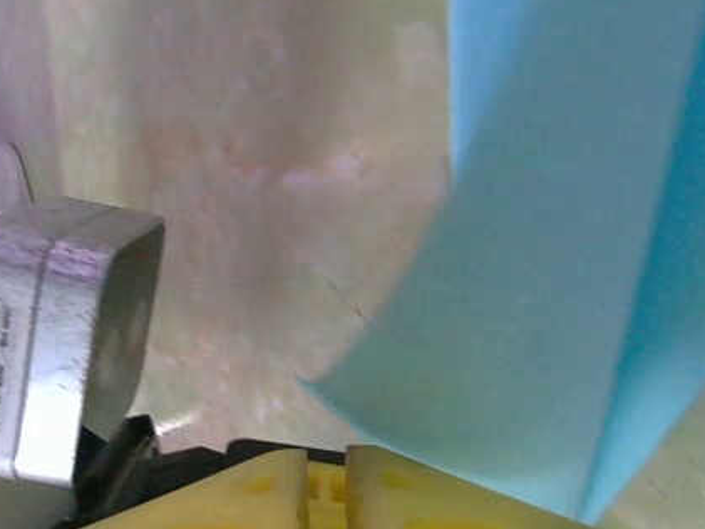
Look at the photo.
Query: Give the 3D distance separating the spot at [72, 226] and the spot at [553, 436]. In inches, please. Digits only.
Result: 3.8
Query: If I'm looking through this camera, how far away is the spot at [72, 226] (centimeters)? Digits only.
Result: 10.8
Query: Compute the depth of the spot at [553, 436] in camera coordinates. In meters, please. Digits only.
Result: 0.131
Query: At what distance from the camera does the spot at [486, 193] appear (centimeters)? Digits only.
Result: 12.7
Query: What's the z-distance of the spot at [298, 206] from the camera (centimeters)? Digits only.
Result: 18.3
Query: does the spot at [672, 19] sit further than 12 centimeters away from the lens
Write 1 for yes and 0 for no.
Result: 0
